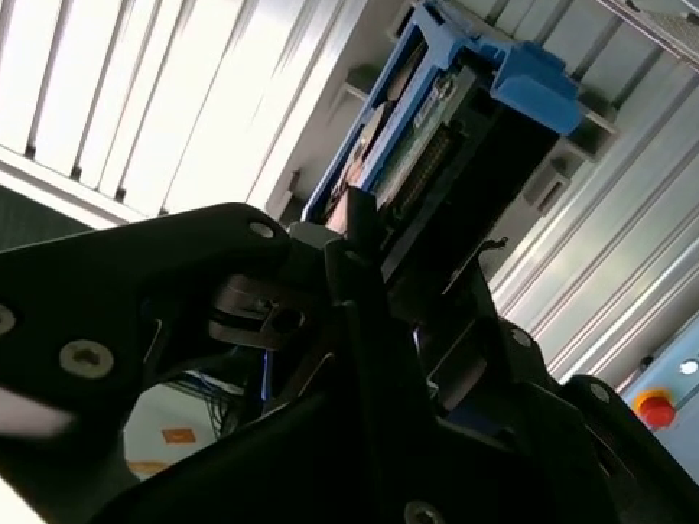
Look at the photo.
Query: How far does point (140, 132) lie from the point of view of this shot? (in inches) Tell me briefly.
Result: About 18.8 inches.
Query: Which one's further back, point (195, 130) or point (689, 494)? Tell me briefly.
Result: Point (195, 130) is further.
Query: camera to point (480, 344) distance pls
(in inches) Tell me briefly.
Result: 4.9 inches or so.
